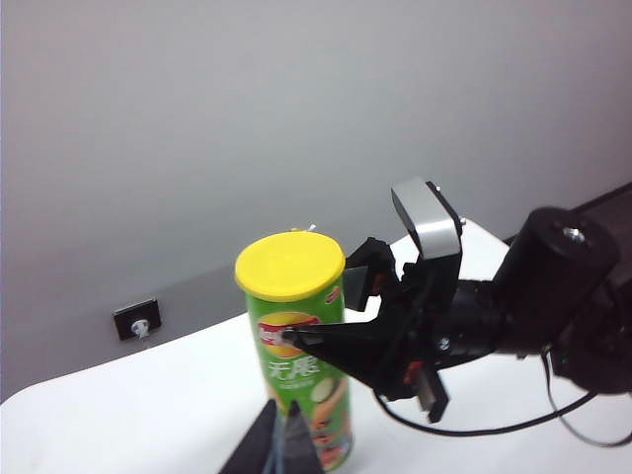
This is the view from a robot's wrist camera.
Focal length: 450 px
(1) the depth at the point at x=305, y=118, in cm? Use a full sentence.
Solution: The point at x=305, y=118 sits 89.6 centimetres from the camera.
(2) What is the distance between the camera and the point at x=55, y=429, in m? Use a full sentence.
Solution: In camera coordinates, the point at x=55, y=429 has a depth of 0.446 metres.
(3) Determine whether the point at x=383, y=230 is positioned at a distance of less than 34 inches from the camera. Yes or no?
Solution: No.
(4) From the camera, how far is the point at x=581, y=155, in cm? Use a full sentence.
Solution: The point at x=581, y=155 is at a depth of 171.0 centimetres.
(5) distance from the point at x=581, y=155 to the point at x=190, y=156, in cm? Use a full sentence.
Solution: Measured in 3D, the distance from the point at x=581, y=155 to the point at x=190, y=156 is 152.5 centimetres.
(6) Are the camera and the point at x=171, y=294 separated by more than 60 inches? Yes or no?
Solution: No.
